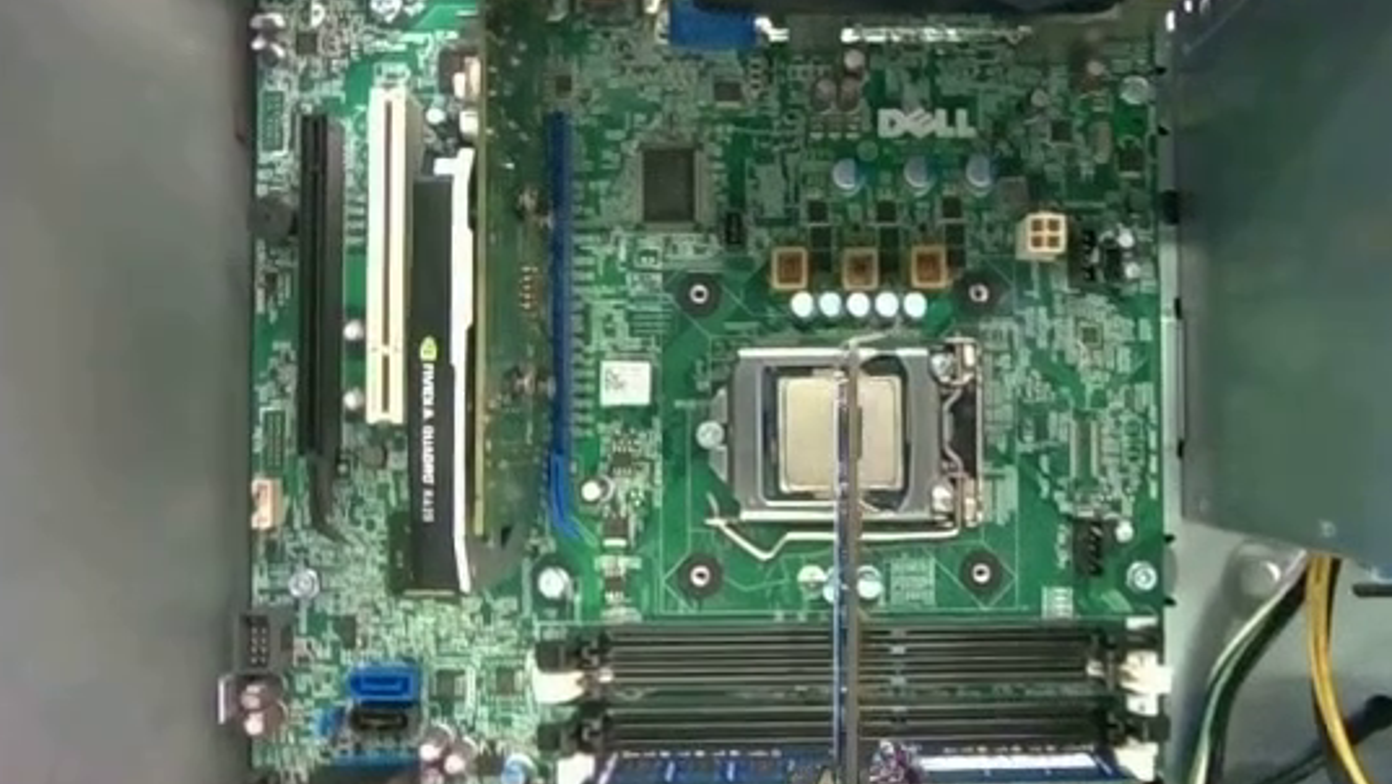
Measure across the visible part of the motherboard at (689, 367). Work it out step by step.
True span ~ 24.3 cm
Opposite edges: (253, 373), (1157, 361)
Span in pixels = sqrt((1157 - 253)**2 + (373 - 361)**2) = 904 px
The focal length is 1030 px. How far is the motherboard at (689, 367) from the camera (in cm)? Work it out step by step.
Distance = focal length * true span / span in pixels = 1030 * 24.3 / 904 = 27.7 cm
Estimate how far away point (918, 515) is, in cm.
27.1
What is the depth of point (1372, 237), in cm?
19.5
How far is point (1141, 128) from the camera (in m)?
0.280
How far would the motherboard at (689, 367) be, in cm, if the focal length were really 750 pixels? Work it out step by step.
Distance = focal length * true span / span in pixels = 750 * 24.3 / 904 = 20.2 cm
